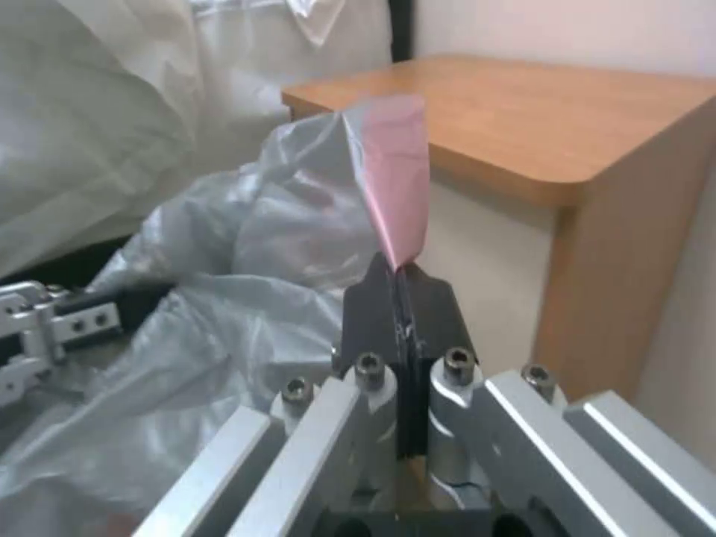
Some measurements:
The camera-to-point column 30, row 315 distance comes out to 6.9 inches.
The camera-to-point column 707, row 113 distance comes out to 12.9 inches.
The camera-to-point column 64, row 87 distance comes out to 13.9 inches.
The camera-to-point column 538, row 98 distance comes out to 14.4 inches.
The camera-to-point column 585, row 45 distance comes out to 18.6 inches.
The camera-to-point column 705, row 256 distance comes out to 17.0 inches.
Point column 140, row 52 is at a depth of 14.4 inches.
